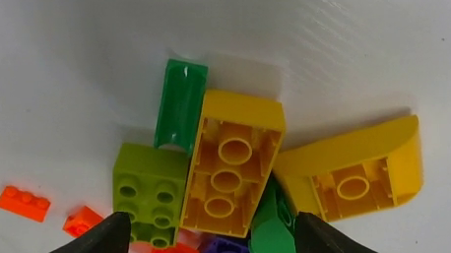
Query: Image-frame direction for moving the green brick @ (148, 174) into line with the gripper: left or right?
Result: right
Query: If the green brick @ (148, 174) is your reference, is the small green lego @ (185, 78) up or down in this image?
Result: up
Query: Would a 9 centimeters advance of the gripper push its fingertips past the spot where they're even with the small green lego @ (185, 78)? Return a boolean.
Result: true
